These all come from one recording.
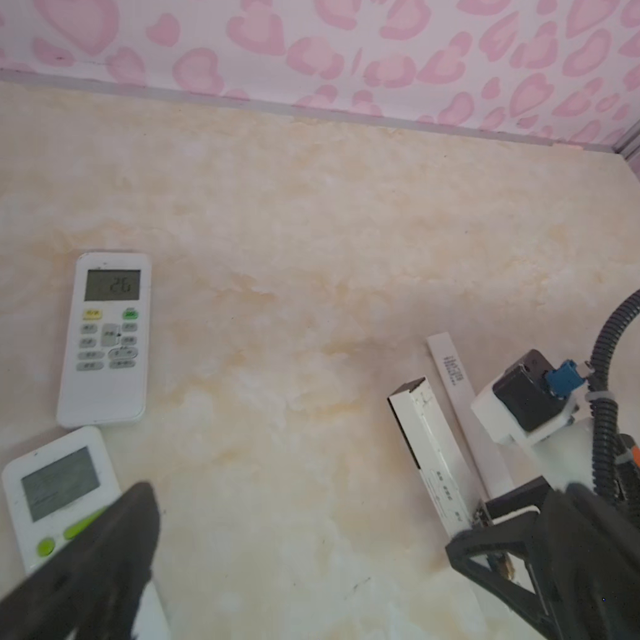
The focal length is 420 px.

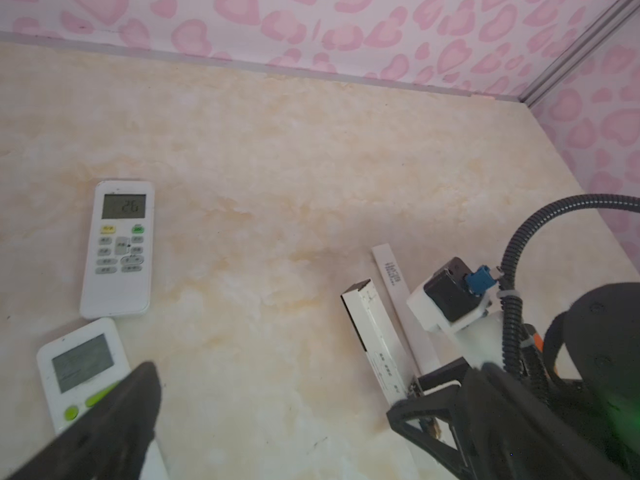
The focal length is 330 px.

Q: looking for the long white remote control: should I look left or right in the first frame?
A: left
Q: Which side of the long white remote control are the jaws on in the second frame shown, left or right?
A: right
